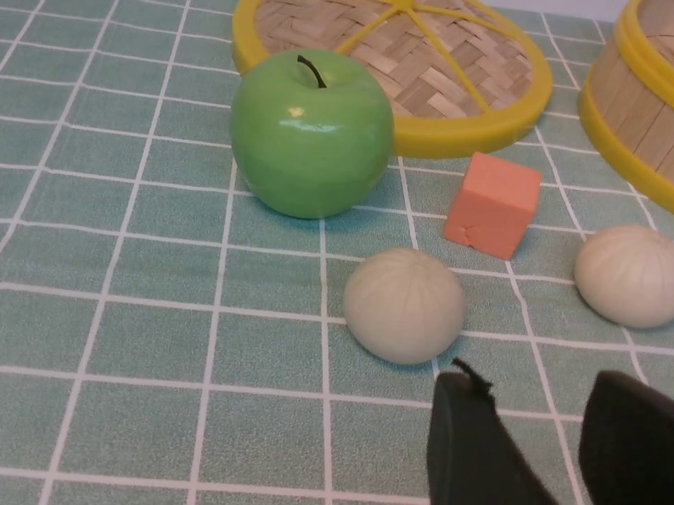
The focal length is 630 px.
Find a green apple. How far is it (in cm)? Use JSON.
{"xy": [310, 106], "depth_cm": 27.9}
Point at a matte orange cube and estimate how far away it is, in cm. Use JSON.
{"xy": [495, 202], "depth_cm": 30.4}
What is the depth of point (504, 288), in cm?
31.1
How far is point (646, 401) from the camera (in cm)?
10.0
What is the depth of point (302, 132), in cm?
27.9
